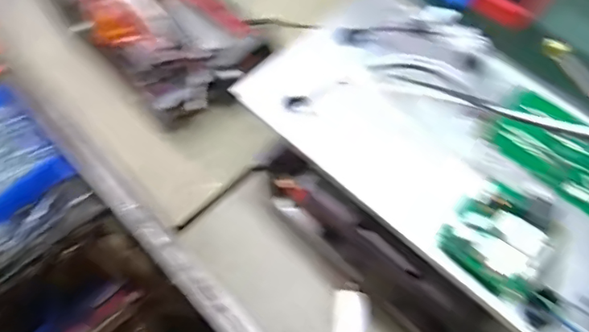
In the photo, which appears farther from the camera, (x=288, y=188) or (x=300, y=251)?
(x=300, y=251)

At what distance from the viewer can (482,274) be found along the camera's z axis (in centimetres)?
47.3

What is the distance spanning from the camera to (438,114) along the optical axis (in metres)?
0.59

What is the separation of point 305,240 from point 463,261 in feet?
1.40

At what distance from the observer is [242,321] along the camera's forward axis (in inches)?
29.35

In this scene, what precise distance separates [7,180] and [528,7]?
927 millimetres

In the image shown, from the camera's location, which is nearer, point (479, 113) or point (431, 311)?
point (479, 113)

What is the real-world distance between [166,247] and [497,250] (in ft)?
1.71

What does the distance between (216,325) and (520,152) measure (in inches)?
19.13

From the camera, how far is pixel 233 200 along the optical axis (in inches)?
33.46

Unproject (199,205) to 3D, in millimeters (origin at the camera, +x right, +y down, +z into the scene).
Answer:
(-152, 64, 831)

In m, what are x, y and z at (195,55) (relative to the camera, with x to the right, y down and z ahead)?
(-0.166, -0.185, 0.858)

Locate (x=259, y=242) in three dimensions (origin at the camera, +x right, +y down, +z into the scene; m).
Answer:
(-0.059, 0.130, 0.872)

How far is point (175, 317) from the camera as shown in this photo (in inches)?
56.72

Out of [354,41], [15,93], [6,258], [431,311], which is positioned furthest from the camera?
[15,93]

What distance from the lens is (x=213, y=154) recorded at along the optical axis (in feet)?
2.86

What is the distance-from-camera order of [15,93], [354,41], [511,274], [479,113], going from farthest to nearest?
[15,93], [354,41], [479,113], [511,274]

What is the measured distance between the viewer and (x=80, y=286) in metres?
1.10

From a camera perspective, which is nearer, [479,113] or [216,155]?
[479,113]

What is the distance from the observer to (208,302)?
0.77m

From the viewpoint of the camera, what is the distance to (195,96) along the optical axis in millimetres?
833

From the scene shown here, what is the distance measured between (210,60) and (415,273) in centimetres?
46.6

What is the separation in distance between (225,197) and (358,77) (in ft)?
1.11
